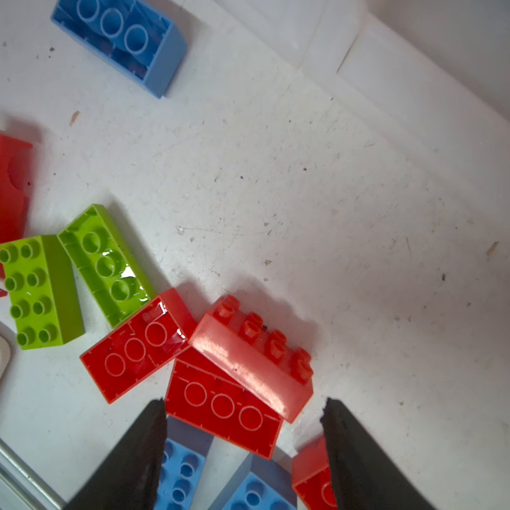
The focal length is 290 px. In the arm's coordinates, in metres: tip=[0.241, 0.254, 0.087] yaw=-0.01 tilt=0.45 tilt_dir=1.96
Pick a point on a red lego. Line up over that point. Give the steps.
Red lego: pixel (232, 338)
Where the gripper would land: (255, 358)
Gap right in the image ≈ -0.011 m
Gap up in the image ≈ 0.009 m
Image right, in the arm's axes = (cos(yaw), sin(yaw)) = (cos(-0.01), sin(-0.01)) = (1.000, -0.010)
Image up, in the arm's axes = (-sin(yaw), cos(yaw)) = (0.010, 1.000)
Move = gap right * image right + gap up * image up = -0.011 * (1.000, -0.010) + 0.009 * (0.010, 1.000) = (-0.011, 0.009) m
Goal = tip + move = (0.241, 0.254) + (-0.011, 0.009) = (0.230, 0.263) m
Distance to move = sqrt((-0.011)^2 + 0.009^2) = 0.014 m
Already lined up (within 0.02 m)? 0.014 < 0.02, so yes
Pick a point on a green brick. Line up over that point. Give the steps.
Green brick: pixel (40, 280)
Where the gripper would land: (255, 358)
Gap right in the image ≈ -0.130 m
Gap up in the image ≈ 0.032 m
Image right, in the arm's axes = (cos(yaw), sin(yaw)) = (cos(-0.01), sin(-0.01)) = (1.000, -0.010)
Image up, in the arm's axes = (-sin(yaw), cos(yaw)) = (0.010, 1.000)
Move = gap right * image right + gap up * image up = -0.130 * (1.000, -0.010) + 0.032 * (0.010, 1.000) = (-0.130, 0.033) m
Goal = tip + move = (0.241, 0.254) + (-0.130, 0.033) = (0.111, 0.287) m
Distance to move = sqrt((-0.130)^2 + 0.033^2) = 0.134 m
Already lined up (within 0.02 m)? 0.134 >= 0.02, so no
